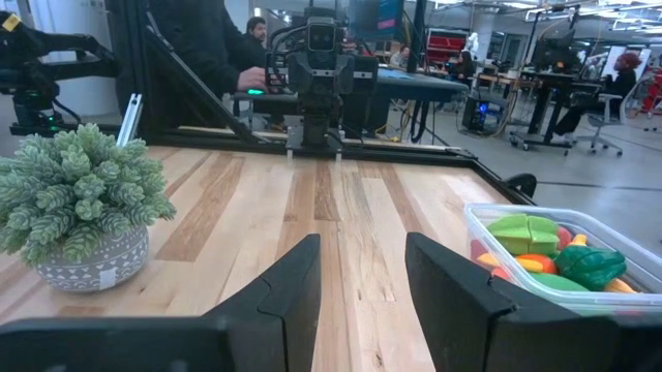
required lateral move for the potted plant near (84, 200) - left
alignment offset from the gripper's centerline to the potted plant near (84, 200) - left: 208 millimeters / down: 46 millimeters
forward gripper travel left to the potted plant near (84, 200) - 147 millimeters
